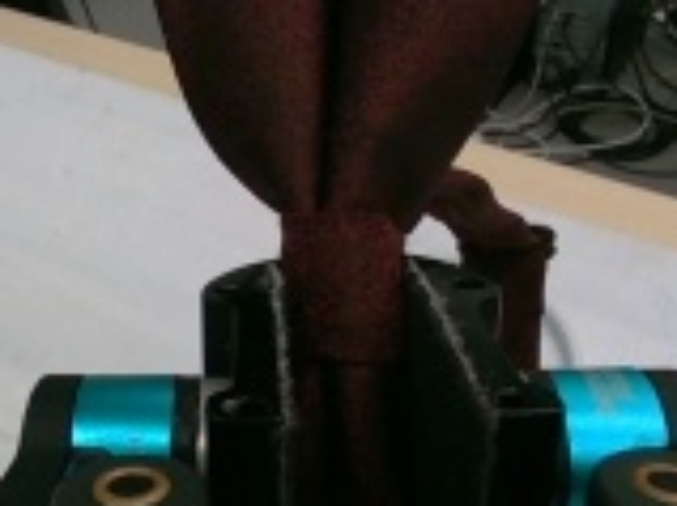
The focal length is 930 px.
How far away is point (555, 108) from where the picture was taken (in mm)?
1814

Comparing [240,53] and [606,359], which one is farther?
[606,359]

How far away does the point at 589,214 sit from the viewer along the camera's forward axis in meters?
0.463

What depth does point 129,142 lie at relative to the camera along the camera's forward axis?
0.521m

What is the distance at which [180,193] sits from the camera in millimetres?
478

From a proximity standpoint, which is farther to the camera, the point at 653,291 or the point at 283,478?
the point at 653,291

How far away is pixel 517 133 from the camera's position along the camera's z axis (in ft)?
5.775

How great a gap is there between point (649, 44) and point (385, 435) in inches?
81.87

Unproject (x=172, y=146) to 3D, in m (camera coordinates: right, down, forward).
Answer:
(-0.093, -0.059, 0.513)

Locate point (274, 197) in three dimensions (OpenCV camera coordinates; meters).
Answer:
(-0.008, -0.006, 0.107)

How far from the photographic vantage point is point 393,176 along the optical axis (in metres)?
0.104

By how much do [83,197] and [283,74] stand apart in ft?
1.313

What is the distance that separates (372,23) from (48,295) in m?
0.349

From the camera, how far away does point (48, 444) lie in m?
0.081

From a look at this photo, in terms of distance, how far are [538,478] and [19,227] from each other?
421 mm

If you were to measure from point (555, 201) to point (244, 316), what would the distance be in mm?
395

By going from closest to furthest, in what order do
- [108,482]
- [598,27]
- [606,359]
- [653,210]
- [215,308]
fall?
[108,482]
[215,308]
[606,359]
[653,210]
[598,27]

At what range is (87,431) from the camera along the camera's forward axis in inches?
3.21

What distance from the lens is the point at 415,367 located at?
97 mm

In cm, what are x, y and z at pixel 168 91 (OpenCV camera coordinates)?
(-10.9, -10.2, 58.3)

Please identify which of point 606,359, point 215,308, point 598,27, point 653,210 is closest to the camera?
point 215,308

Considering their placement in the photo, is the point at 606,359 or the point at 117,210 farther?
the point at 117,210

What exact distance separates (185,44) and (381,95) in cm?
2.5
